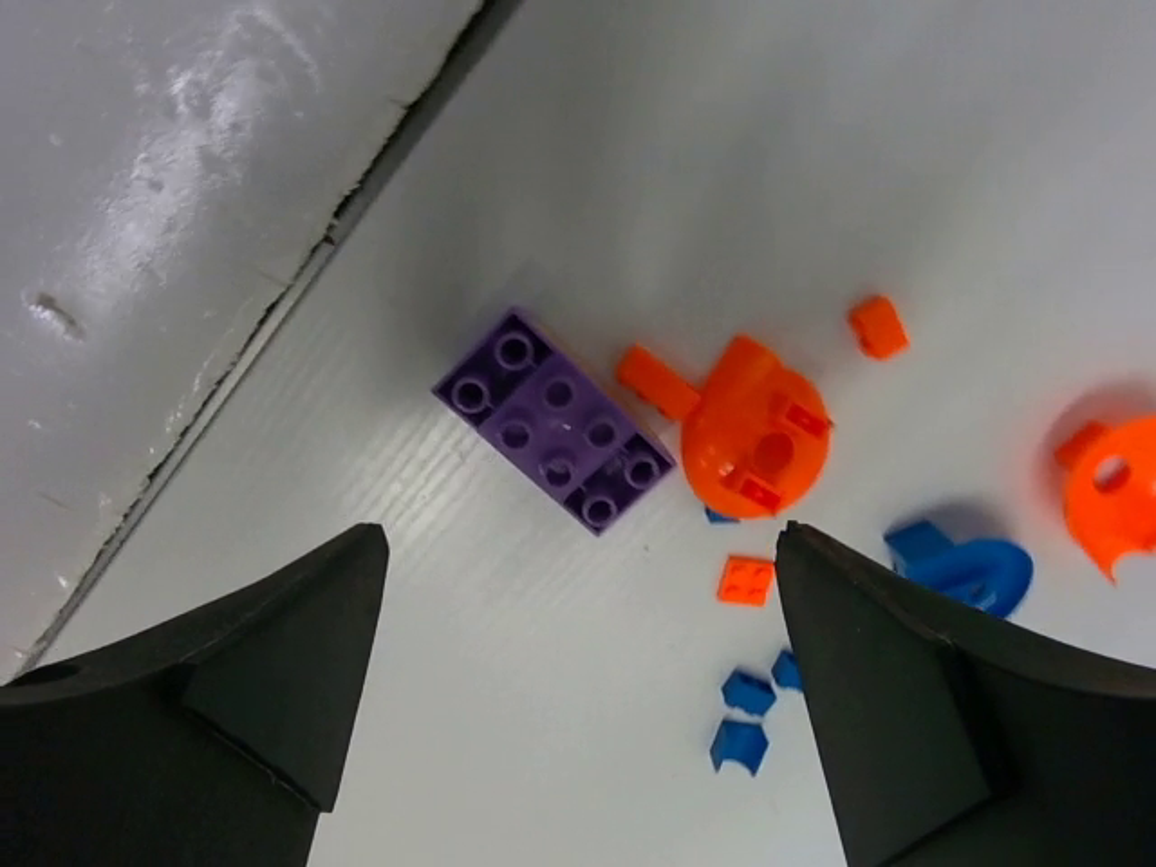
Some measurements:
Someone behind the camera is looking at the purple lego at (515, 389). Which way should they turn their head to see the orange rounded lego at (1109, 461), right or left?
right

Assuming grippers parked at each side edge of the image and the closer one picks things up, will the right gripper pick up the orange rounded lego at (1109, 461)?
yes

